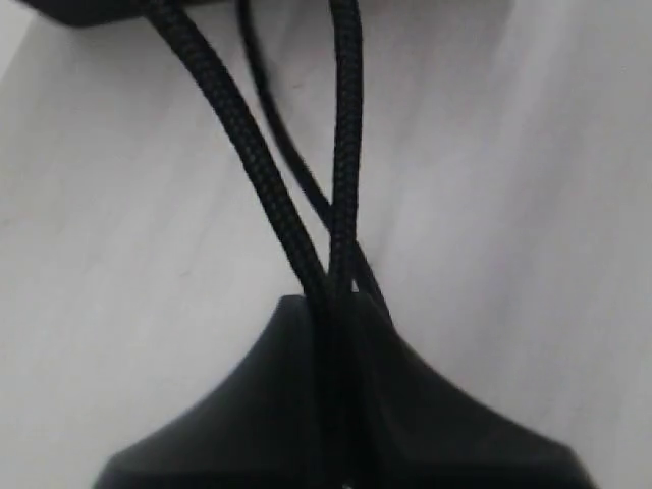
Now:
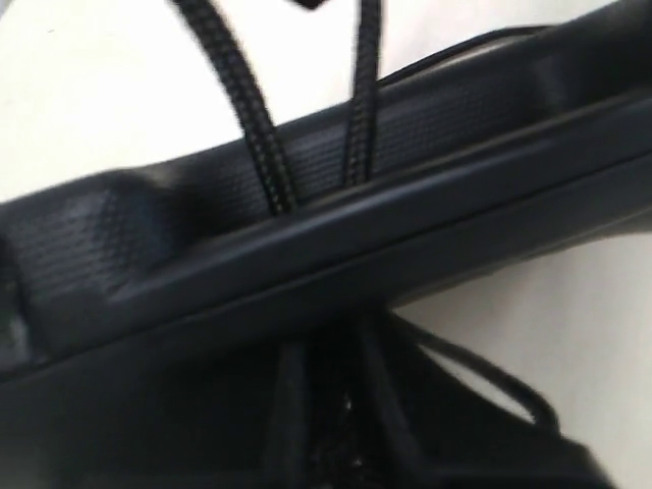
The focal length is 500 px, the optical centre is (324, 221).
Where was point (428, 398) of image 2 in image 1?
on the gripper
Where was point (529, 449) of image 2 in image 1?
on the gripper
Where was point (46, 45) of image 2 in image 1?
out of view
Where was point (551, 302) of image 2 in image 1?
[506, 139]
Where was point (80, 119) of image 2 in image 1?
out of view
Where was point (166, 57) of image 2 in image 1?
out of view
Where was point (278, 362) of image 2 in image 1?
on the gripper
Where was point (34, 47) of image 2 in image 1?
out of view
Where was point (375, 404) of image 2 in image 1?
on the gripper
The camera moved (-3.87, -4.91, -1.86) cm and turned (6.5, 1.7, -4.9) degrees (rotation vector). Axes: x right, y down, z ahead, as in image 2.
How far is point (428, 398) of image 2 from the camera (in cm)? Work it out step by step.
Same point in image 1: it moves with the camera, so can't triangulate
Depth by eye ≈ 7.1 cm
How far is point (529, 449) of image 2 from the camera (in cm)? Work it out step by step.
Same point in image 1: it moves with the camera, so can't triangulate
Depth by eye ≈ 5.5 cm
